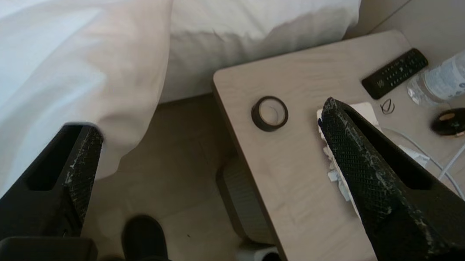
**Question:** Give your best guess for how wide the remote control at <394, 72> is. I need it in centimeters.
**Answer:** Best guess: 4.5 cm.

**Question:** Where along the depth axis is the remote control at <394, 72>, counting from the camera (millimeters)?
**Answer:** Looks like 541 mm.

